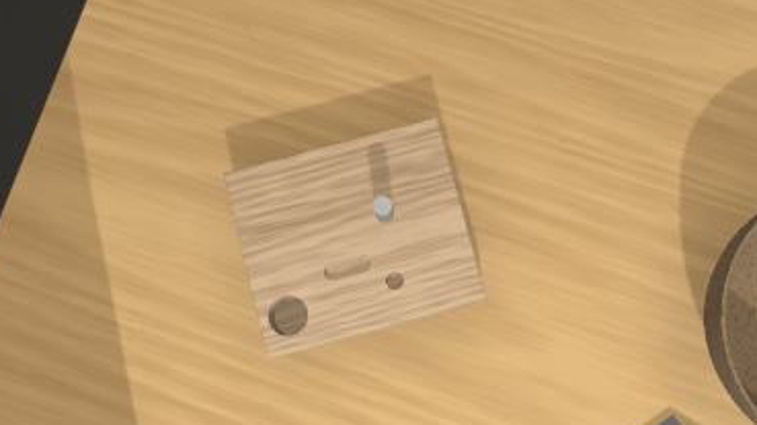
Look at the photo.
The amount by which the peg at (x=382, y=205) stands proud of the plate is 1 in.
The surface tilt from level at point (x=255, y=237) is 0 deg.
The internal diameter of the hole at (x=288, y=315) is 1 in.
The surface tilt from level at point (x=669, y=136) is 0 deg.
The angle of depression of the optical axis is 80 deg.
